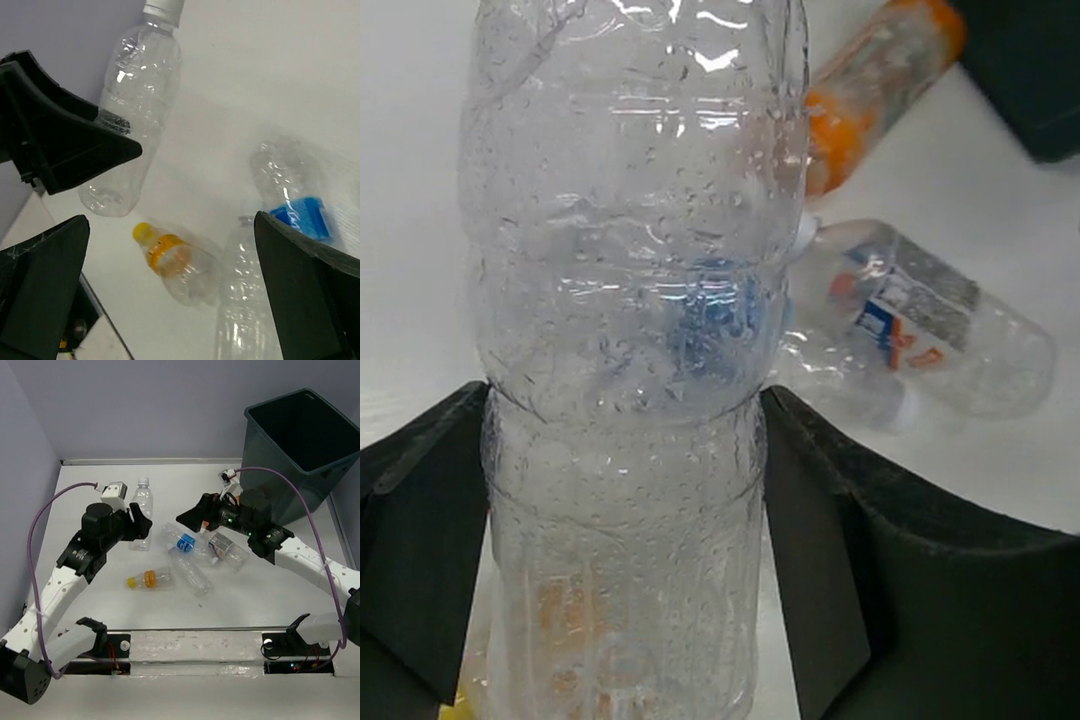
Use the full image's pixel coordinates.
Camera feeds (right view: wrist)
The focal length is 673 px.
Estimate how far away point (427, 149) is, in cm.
36.3
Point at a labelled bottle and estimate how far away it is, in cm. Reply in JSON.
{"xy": [918, 318], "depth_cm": 37.7}
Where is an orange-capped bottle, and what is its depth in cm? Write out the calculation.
Pixel: (878, 78)
Edges: (832, 56), (899, 118)
Span in the image = √((899 − 832)² + (118 − 56)²) = 91 px
Physical span ≈ 5.8 cm
Depth = focal length × physical span / span in the image = 673 × 5.8 / 91 = 42.9 cm
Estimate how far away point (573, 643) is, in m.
0.14
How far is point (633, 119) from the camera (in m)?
0.13
